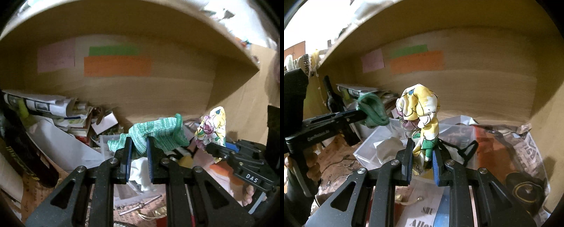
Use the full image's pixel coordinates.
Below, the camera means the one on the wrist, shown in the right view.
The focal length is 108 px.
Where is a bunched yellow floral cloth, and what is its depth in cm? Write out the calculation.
Pixel: (420, 108)
Edges: (412, 86), (432, 156)
Apparent span = √((432 − 412)² + (156 − 86)²) = 73 px
Actual span ≈ 7.1 cm
Depth = focal length × actual span ÷ apparent span = 108 × 7.1 ÷ 73 = 10.5 cm
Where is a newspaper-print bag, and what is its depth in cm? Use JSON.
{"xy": [511, 139], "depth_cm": 26.2}
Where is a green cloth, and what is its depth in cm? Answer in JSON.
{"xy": [373, 109], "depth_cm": 15.5}
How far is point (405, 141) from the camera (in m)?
0.335
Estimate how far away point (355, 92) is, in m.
0.332
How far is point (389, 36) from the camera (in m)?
0.242
